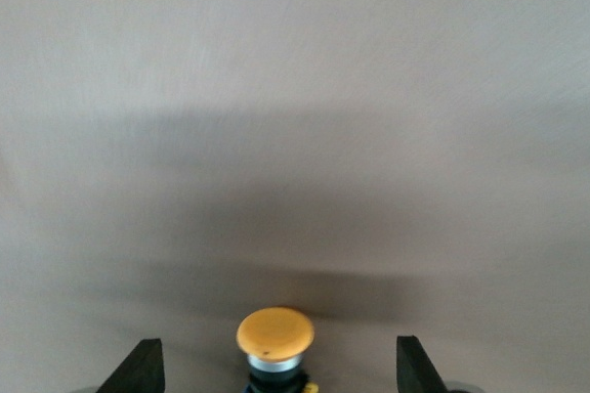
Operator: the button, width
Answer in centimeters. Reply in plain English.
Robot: The estimated width of the button is 4.0 centimeters.
